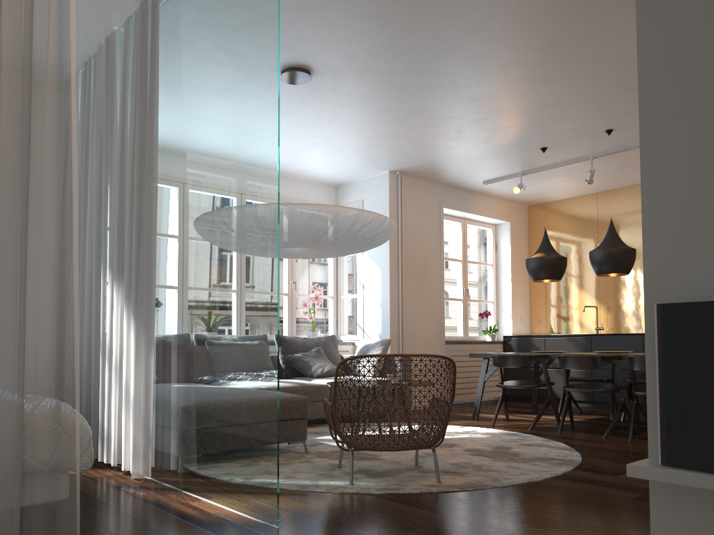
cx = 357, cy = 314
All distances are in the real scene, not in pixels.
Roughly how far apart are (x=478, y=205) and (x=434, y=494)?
577cm

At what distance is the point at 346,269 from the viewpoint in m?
33.8

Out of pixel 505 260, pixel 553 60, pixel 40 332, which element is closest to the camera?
pixel 40 332

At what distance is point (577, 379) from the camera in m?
6.44

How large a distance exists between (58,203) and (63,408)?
2.25 feet

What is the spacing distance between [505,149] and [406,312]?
2.12 metres

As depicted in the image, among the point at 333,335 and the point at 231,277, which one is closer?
the point at 231,277

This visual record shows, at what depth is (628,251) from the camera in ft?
18.4

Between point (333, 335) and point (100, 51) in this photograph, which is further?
point (333, 335)

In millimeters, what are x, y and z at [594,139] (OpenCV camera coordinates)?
(2351, -1726, 6105)

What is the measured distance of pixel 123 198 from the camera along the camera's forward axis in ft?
12.5

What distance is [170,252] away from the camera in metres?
3.44

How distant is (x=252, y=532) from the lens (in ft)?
8.27

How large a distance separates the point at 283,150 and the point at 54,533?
5.02m

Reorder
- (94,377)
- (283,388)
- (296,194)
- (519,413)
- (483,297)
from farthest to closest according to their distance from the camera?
1. (483,297)
2. (296,194)
3. (519,413)
4. (283,388)
5. (94,377)

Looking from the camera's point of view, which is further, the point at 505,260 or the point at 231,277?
the point at 505,260

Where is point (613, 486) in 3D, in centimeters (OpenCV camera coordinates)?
(138, 93, 331)

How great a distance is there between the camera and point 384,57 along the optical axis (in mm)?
4342

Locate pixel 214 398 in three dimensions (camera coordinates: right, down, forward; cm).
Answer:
(-70, 41, 302)

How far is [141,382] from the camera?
3337 millimetres

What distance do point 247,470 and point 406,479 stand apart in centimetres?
105

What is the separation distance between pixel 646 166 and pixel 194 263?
9.70ft

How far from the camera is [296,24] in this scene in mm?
3884
